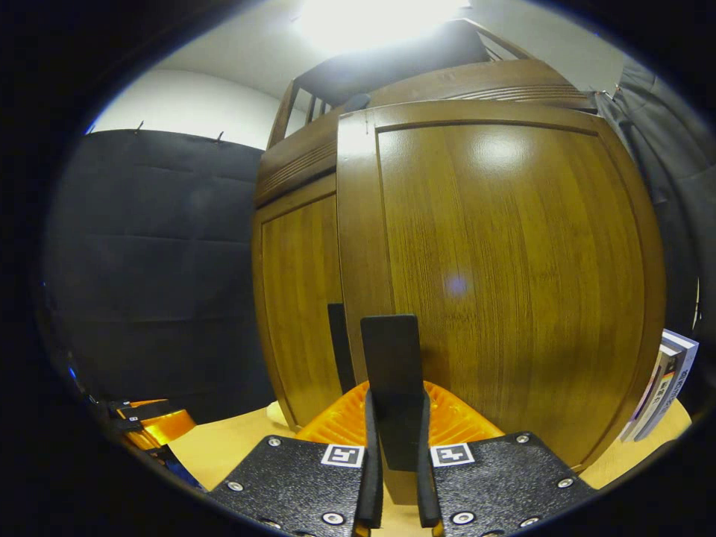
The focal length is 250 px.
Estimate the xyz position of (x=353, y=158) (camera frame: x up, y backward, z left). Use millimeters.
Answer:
(109, -190, 8)

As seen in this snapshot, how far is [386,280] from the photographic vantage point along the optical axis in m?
0.174

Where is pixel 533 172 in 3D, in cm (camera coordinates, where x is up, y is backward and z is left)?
(8.6, -13.1, -12.9)

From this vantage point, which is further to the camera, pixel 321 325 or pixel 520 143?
pixel 321 325

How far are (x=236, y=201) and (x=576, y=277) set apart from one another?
1389 millimetres

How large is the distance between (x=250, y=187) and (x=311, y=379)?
126.3 cm

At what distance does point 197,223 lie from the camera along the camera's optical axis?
0.987m

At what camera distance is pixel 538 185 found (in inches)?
5.11

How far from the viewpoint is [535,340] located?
0.415ft

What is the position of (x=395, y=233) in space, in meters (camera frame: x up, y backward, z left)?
(0.030, -0.175, -0.028)

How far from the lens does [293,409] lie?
0.374 meters

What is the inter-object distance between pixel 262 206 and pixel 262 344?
0.294m

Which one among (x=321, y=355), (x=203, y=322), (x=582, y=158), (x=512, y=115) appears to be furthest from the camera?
(x=203, y=322)

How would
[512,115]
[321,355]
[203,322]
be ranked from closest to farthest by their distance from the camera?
[512,115]
[321,355]
[203,322]

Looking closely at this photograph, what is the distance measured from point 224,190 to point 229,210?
0.467 ft

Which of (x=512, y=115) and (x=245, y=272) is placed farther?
(x=245, y=272)

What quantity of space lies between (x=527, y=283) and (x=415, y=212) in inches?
3.96

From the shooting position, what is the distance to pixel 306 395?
1.137ft

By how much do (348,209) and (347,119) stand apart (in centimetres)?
11.4

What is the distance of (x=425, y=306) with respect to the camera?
0.536 ft

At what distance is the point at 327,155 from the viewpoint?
326 millimetres

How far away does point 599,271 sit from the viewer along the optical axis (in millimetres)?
106
